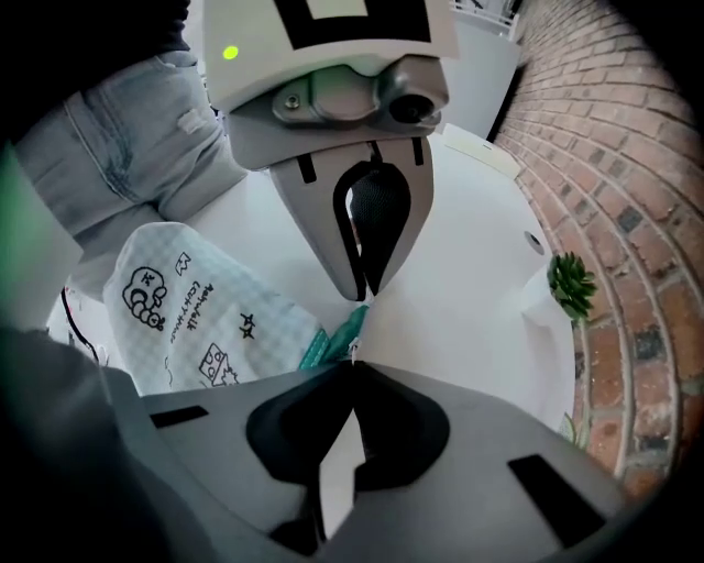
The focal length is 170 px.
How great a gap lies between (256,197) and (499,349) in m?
0.347

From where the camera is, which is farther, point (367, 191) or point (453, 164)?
point (453, 164)

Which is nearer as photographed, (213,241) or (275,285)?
(275,285)

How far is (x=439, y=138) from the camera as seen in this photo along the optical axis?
0.565 m

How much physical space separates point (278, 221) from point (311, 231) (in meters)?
0.111

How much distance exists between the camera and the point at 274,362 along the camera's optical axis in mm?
86

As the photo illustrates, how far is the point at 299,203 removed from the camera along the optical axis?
8.8 centimetres

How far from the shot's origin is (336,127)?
0.071m

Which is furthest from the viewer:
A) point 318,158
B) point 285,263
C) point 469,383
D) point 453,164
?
point 453,164

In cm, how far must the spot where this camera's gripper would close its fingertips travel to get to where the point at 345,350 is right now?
0.7

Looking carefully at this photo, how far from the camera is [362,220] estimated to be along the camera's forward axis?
0.422 feet

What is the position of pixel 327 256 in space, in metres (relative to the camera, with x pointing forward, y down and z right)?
(0.106, -0.015, -0.019)

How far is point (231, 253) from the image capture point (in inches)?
5.94

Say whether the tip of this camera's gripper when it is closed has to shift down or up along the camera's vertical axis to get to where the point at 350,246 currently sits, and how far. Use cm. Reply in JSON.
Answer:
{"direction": "up", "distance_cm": 7.5}

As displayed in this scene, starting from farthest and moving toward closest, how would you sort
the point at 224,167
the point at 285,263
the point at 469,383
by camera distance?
the point at 224,167 → the point at 285,263 → the point at 469,383

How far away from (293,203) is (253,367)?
0.098 metres

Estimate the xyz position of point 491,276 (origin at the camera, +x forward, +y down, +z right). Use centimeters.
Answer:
(16.5, -0.4, 16.2)

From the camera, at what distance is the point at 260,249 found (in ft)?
0.514

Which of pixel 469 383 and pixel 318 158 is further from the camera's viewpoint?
pixel 469 383

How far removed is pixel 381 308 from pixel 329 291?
45 millimetres

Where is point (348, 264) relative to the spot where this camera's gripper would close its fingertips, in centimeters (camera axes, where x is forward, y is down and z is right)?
(0.6, -6.4, 0.2)

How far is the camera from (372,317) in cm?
12.9

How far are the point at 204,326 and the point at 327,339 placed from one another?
0.261ft

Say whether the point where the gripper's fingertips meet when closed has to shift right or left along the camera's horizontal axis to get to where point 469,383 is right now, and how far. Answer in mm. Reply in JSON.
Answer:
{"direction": "right", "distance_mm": 99}

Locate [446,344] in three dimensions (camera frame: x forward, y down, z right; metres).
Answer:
(0.122, 0.054, 0.075)

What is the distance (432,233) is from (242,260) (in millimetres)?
217

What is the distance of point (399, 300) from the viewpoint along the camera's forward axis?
139 mm
